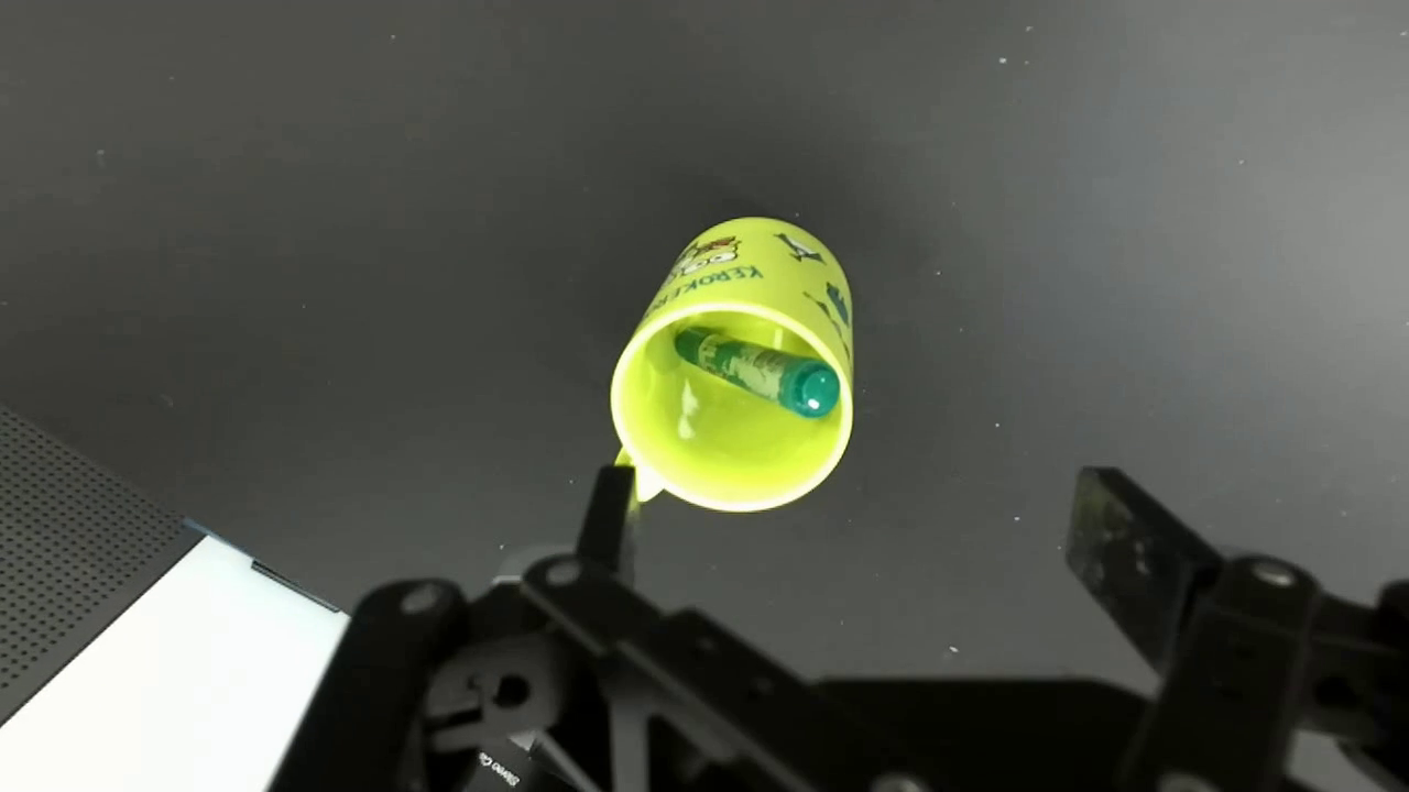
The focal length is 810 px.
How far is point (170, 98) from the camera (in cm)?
36.3
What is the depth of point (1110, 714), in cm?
9.0
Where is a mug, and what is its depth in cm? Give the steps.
Pixel: (721, 451)
Edge pixels: (732, 220), (732, 512)
Size in pixels = 512 - 220 = 292 px
Real size ≈ 12.2 cm
Depth = focal length · real size / size in pixels = 810 · 12.2 / 292 = 33.8 cm
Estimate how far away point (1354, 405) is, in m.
0.348
